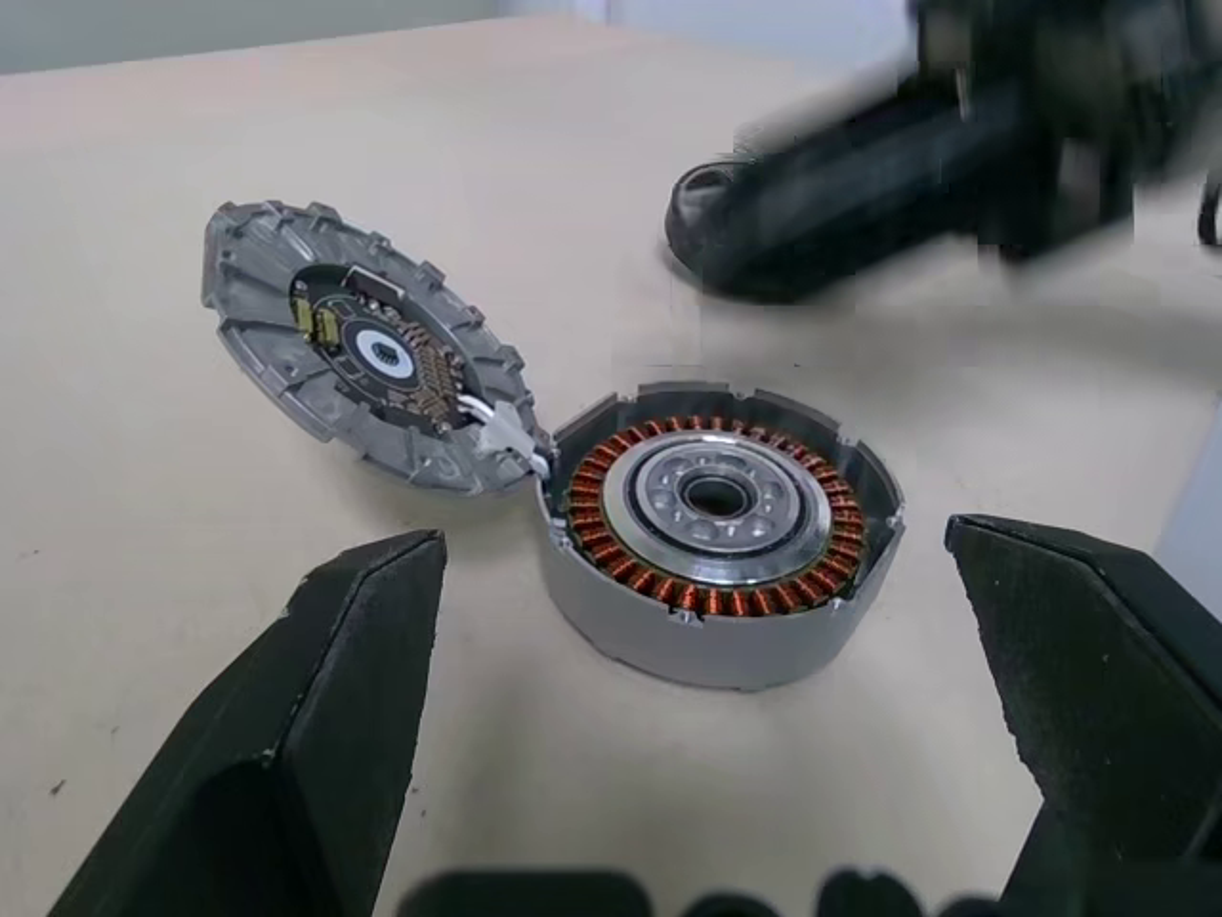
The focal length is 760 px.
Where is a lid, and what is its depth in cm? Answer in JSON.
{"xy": [346, 329], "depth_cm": 17.3}
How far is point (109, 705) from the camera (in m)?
0.153
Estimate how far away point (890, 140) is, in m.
0.141
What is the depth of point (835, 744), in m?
0.159
